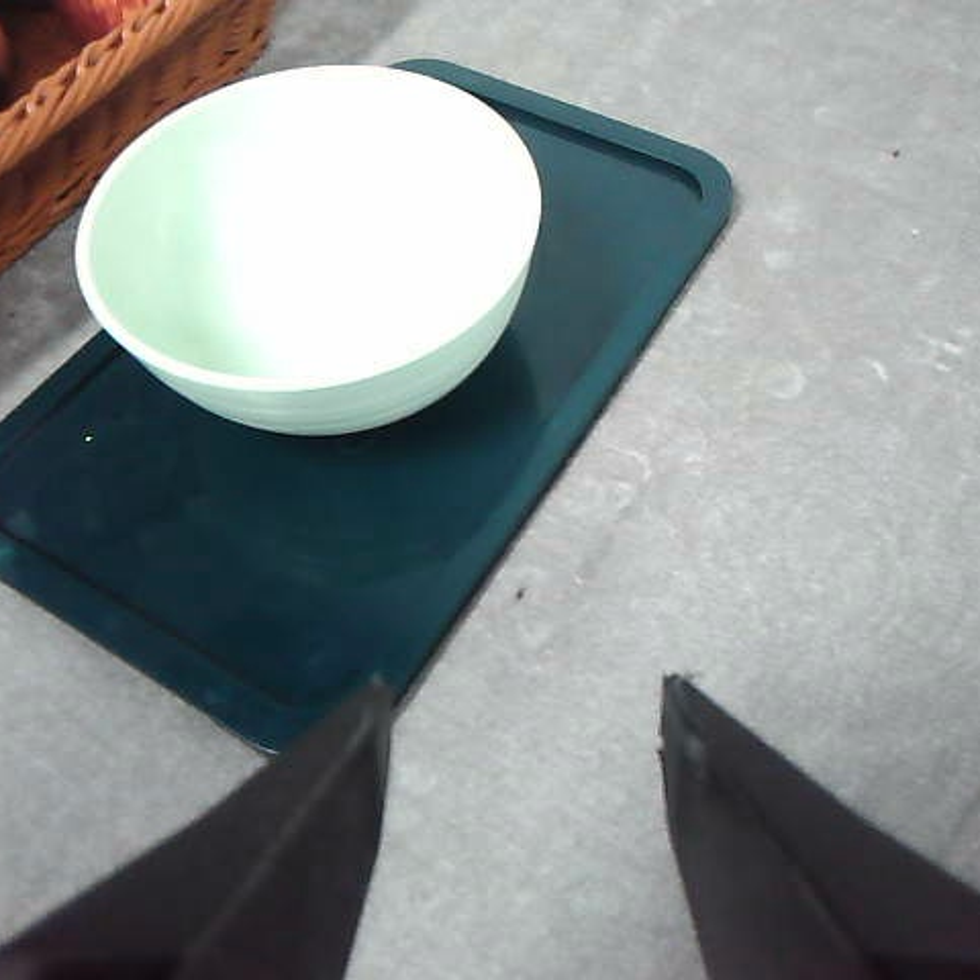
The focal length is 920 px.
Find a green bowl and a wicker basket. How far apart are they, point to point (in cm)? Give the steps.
Green bowl: pixel (311, 246), depth ≈ 31.8 cm
Wicker basket: pixel (37, 143), depth ≈ 30.0 cm
Gap across the image ≈ 8.9 cm
Depth gap = 31.8 − 30.0 = 1.8 cm
Straight-line distance = √(gap across the image² + depth gap²) = √(8.9² + 1.8²) = 9.1 cm
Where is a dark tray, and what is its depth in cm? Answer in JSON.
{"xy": [525, 429], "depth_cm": 29.7}
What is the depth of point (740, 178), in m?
0.361
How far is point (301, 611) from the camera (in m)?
0.266
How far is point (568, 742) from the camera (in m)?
0.249
